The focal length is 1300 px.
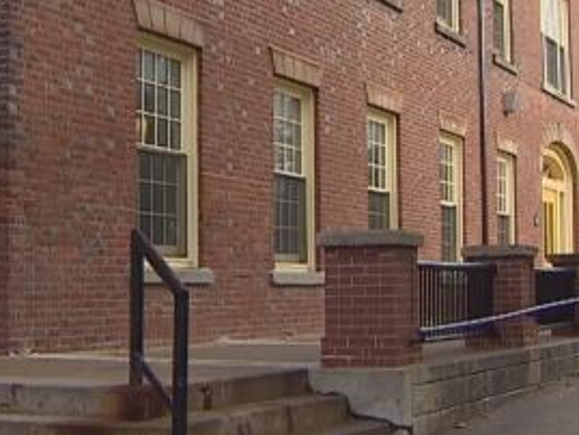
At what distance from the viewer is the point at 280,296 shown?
45.3ft

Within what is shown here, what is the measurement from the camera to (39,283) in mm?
10210

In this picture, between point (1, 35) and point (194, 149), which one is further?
point (194, 149)

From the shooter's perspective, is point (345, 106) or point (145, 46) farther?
point (345, 106)

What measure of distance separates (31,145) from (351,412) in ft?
10.6

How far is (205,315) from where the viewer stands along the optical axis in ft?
40.3

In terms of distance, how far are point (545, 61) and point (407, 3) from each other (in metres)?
7.23

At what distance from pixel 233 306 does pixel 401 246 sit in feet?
12.5

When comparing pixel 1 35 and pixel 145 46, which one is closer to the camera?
pixel 1 35

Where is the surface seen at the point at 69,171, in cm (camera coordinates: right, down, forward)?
(-180, -38, 1061)

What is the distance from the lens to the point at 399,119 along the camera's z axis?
17093mm

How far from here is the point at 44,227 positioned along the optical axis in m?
10.3

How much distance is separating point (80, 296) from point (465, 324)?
3.15 metres

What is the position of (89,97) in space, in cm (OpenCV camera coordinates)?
(-168, -100, 1086)

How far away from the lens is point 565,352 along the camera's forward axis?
13368 millimetres

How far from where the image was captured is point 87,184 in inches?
426

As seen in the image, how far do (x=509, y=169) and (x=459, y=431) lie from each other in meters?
12.1

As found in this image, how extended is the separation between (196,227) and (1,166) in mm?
2809

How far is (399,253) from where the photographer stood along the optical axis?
9.35 m

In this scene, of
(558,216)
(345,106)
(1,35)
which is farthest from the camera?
(558,216)

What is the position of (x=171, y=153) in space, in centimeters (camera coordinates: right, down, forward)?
(-111, -60, 1216)

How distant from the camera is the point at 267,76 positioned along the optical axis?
45.3ft

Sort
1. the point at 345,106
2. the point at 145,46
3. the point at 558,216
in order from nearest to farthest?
the point at 145,46
the point at 345,106
the point at 558,216
